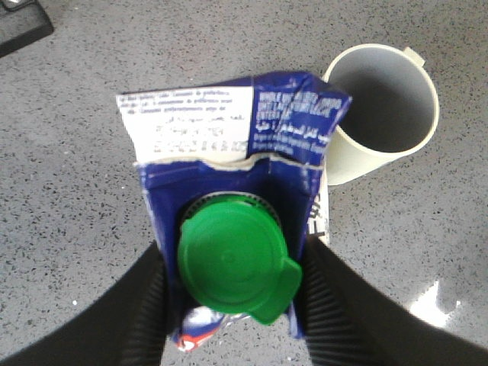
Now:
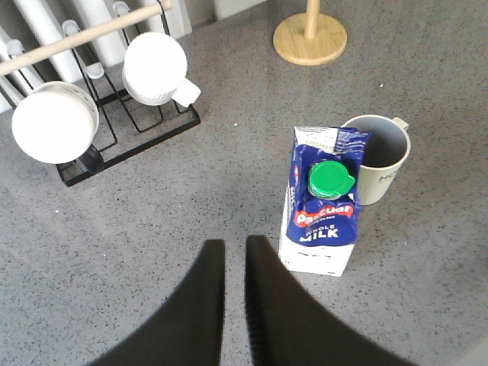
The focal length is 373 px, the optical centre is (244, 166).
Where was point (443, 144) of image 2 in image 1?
[440, 82]
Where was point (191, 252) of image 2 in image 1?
[55, 290]
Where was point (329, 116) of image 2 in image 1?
[281, 28]
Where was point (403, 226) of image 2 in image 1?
[389, 214]
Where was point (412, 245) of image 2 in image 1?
[401, 244]
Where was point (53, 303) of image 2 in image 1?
out of view
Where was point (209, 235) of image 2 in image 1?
[88, 256]
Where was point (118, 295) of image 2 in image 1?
out of view
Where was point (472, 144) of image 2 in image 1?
[475, 83]
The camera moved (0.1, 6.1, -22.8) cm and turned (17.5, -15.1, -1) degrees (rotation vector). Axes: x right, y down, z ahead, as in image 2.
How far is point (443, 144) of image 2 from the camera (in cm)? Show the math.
Match in image 1: (440, 82)
Lens distortion: small
Corrected for the turn = (440, 82) rotated by (-17.5, 15.1, 1) degrees = (584, 198)
Parallax in x = 584 − 443 = 141 px
Pixels from centre = 584 − 244 = 340 px
Depth = (focal length × move right − pixels from centre × move ahead) ÷ parallax = (373 × 0.1 − 340 × (-22.8)) ÷ 141 = (37.3 − (-7752)) ÷ 141 = 7789.3 ÷ 141 = 55.2 cm
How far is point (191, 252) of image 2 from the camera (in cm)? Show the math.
Match in image 1: (55, 290)
Lens distortion: small
Corrected for the turn = (55, 290) rotated by (-17.5, 15.1, 1) degrees = (144, 412)
Parallax in y = 412 − 252 = 160 px
Pixels from centre = 412 − 166 = 246 px
Depth = (focal length × move down − pixels from centre × move ahead) ÷ parallax = (373 × 6.1 − 246 × (-22.8)) ÷ 160 = (2275.3 − (-5608.8)) ÷ 160 = 7884.1 ÷ 160 = 49.3 cm
